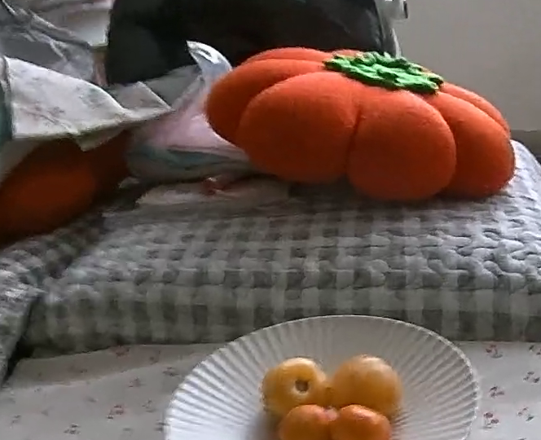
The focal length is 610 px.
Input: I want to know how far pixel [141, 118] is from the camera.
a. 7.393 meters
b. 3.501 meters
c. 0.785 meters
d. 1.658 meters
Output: c.
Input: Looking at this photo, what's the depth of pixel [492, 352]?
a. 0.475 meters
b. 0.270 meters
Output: a.
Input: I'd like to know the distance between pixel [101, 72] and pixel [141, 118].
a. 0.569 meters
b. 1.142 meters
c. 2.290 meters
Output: a.
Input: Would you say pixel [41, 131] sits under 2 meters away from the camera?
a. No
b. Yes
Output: b.
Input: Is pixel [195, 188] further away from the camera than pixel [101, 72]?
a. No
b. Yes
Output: a.
